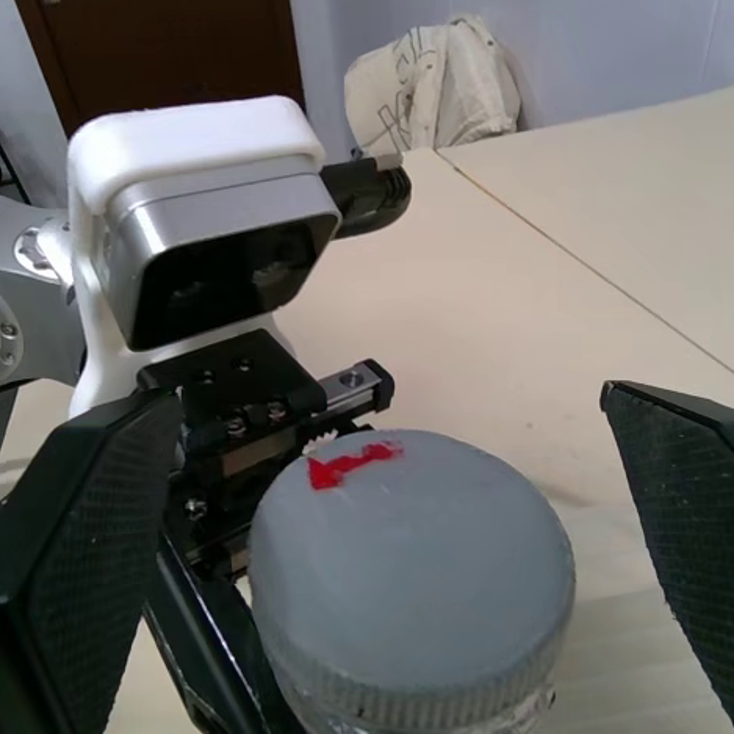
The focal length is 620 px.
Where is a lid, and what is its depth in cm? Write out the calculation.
Position in the image: (412, 564)
Edges: (251, 581), (575, 581)
Apparent size = 575 - 251 = 324 px
Physical size: about 4.4 cm
Distance from the camera = focal length * physical size / apparent size = 620 * 4.4 / 324 = 8.4 cm
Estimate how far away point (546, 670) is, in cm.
7.6
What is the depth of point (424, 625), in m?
0.073
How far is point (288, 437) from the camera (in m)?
0.141
